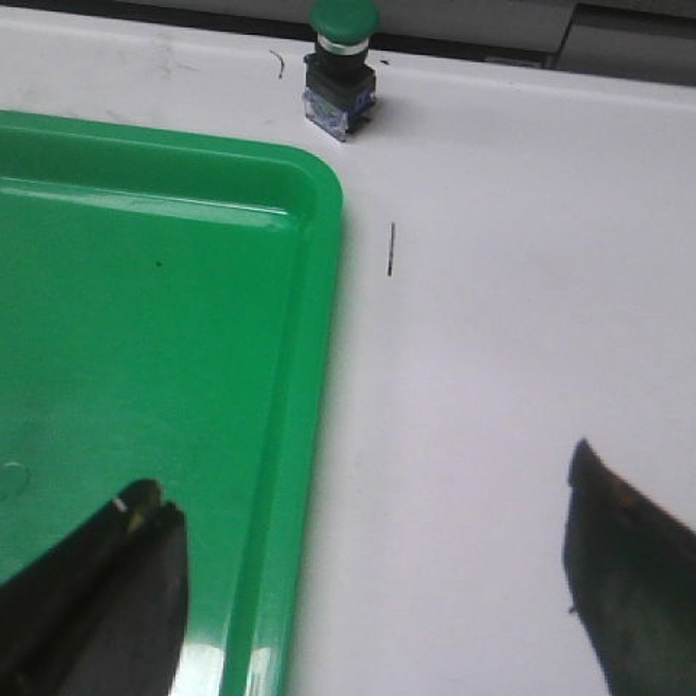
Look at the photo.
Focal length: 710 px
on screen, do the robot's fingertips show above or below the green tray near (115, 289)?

The robot's fingertips appear below the green tray near (115, 289) in the 2D image.

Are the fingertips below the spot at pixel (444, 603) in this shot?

No.

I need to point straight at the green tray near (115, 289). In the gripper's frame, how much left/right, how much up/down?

The gripper should go 5.1 in left and 1.5 in down.

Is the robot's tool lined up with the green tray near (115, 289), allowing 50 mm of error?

No.

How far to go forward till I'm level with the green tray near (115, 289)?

Estimated 10.1 in.

